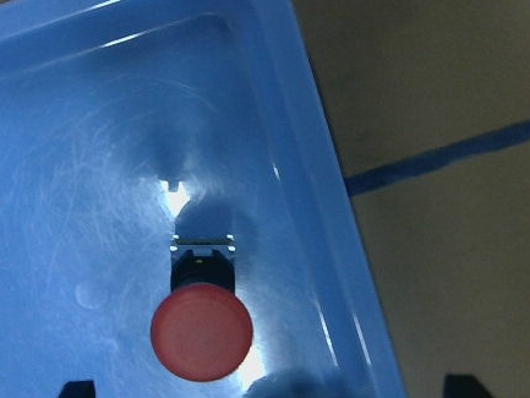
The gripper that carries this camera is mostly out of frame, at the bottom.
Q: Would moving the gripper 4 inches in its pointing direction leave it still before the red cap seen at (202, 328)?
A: No
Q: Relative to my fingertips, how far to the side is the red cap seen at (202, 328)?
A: Left by 20 millimetres
